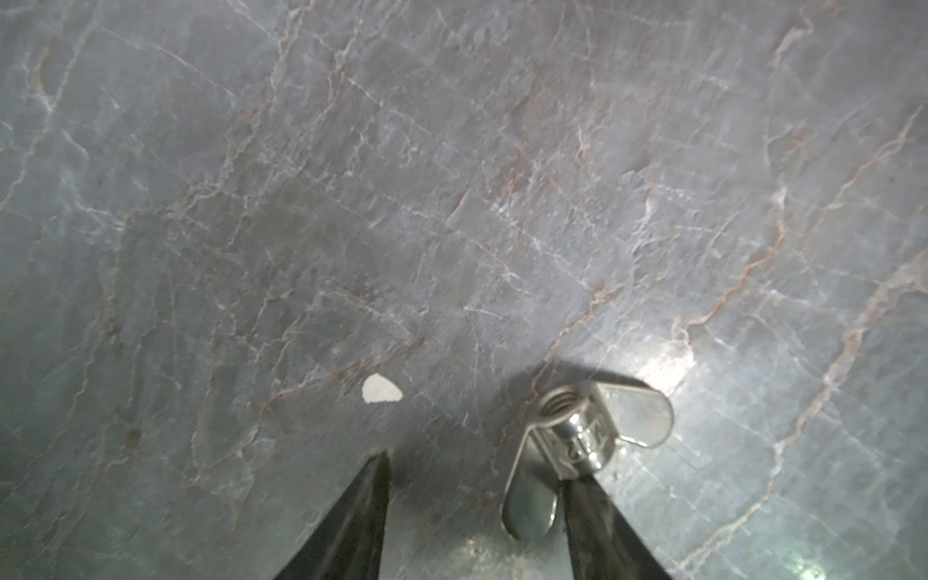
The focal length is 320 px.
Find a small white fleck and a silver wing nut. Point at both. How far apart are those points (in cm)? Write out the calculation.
Small white fleck: pixel (381, 389), depth ≈ 10.1 cm
Silver wing nut: pixel (578, 432), depth ≈ 8.4 cm
Offset across the image ≈ 5.6 cm
Depth offset = 10.1 − 8.4 = 1.7 cm
Straight-line distance = √(offset across the image² + depth offset²) = √(5.6² + 1.7²) = 5.9 cm
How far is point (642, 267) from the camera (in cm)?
9.7
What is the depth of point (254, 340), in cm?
10.2
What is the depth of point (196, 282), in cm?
10.3
